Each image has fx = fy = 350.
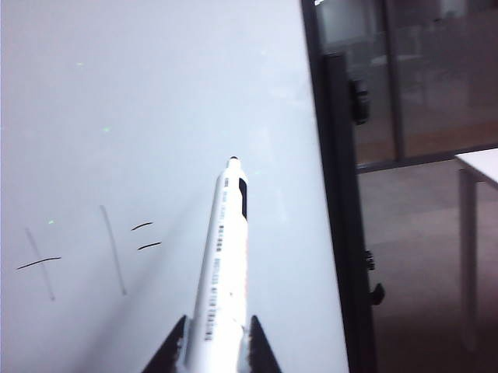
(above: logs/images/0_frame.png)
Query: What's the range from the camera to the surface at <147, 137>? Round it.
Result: 0.40 metres
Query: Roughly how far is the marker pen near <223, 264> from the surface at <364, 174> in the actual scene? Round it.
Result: 3.17 metres
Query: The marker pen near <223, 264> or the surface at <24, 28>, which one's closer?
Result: the marker pen near <223, 264>
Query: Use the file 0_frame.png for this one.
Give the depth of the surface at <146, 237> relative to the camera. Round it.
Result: 0.43 metres
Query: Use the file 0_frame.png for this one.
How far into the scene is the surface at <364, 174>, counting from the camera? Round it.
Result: 3.12 metres
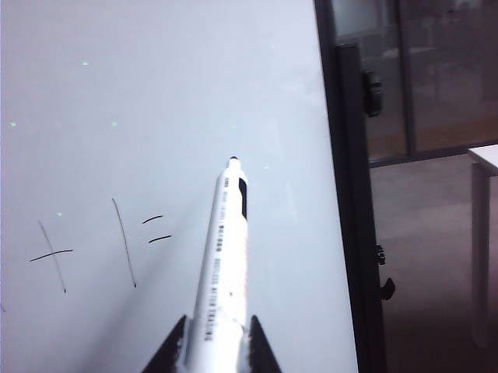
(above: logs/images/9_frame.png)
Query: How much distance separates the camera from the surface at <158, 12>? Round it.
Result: 0.36 metres
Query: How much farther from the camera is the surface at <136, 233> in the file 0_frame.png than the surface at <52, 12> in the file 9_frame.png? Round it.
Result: 0.07 metres
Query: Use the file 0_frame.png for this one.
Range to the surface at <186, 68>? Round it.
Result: 0.38 metres
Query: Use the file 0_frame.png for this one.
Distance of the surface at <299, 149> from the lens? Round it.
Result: 0.40 metres
